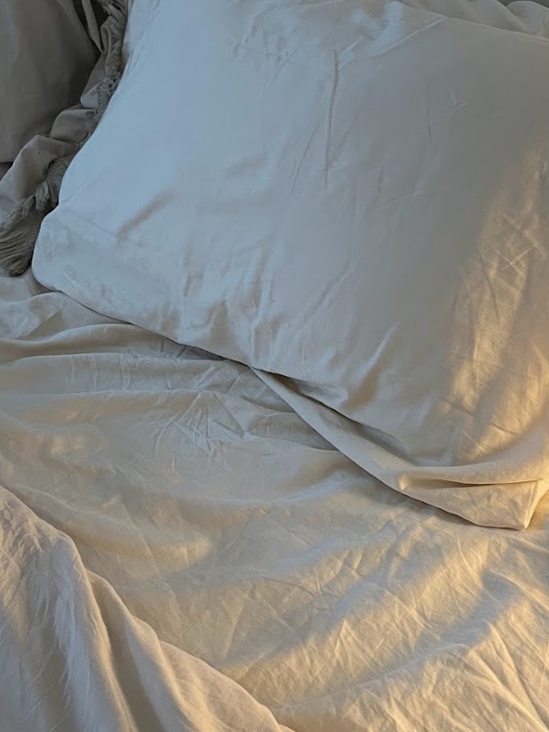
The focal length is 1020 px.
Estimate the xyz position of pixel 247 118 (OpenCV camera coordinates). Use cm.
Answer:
(-3, -25, 104)

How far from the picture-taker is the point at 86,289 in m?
1.17

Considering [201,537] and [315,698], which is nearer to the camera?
[315,698]

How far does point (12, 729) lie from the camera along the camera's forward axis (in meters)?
0.67

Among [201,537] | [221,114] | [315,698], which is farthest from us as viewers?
[221,114]

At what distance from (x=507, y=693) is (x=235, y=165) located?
57 centimetres

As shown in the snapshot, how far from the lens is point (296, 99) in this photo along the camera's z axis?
101 centimetres

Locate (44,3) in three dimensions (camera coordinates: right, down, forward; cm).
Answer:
(-31, -48, 136)

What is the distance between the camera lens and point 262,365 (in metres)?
1.04

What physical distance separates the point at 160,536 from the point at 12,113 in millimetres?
729

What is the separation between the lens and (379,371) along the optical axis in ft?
3.13

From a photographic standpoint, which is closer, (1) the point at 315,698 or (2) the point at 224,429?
(1) the point at 315,698

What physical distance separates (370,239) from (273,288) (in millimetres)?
114

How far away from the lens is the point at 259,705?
27.6 inches

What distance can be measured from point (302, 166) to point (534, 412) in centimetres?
33

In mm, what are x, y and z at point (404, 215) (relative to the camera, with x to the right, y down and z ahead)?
(121, -141, 940)

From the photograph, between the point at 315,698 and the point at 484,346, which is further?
the point at 484,346

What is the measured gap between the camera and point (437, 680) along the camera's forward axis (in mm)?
762

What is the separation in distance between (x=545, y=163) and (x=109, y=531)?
502mm

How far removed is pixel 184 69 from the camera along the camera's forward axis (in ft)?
3.64

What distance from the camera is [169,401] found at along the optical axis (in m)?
1.03

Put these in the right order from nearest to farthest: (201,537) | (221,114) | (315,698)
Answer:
1. (315,698)
2. (201,537)
3. (221,114)

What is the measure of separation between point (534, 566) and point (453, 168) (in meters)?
0.36
